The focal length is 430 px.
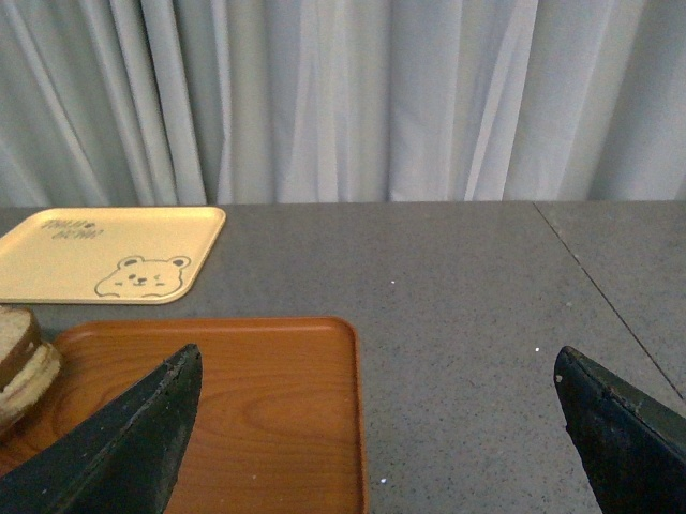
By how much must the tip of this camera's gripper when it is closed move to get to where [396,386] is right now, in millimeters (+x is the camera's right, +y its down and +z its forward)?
(39, 89, 283)

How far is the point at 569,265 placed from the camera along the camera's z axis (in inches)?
21.32

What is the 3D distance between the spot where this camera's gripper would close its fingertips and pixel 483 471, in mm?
273

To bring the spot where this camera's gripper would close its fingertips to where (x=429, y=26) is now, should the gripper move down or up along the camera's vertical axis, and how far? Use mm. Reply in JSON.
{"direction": "up", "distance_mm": 316}

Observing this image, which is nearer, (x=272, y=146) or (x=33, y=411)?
(x=33, y=411)

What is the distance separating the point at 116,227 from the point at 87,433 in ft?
2.113

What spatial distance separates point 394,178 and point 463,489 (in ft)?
1.555

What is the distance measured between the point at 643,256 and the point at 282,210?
51.3 centimetres

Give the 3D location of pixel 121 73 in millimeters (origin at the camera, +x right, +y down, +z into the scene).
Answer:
(-305, -260, 581)

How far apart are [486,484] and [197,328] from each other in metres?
0.305

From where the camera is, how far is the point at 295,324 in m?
0.445

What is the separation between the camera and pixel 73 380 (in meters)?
0.391

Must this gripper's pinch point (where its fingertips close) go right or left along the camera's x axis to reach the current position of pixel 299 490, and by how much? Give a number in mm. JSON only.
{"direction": "left", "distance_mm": 39}

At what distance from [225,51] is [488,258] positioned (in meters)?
0.437

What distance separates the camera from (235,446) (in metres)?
0.334

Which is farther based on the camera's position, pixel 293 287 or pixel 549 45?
pixel 549 45

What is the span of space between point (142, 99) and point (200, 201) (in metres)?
0.175

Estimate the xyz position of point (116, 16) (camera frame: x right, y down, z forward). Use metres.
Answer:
(-0.287, -0.311, 0.534)

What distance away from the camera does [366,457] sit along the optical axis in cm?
32.4

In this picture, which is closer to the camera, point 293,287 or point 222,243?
point 293,287

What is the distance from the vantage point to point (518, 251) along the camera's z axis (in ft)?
1.866

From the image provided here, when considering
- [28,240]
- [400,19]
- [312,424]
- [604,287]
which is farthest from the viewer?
[28,240]

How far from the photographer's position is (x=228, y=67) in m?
0.569

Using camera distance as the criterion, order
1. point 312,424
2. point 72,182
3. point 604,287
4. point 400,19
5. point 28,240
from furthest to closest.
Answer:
point 72,182 > point 28,240 > point 400,19 > point 604,287 > point 312,424

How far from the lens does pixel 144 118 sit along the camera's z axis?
610 millimetres

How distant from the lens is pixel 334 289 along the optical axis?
50.3 centimetres

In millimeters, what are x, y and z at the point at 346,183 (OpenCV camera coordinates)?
(5, -124, 677)
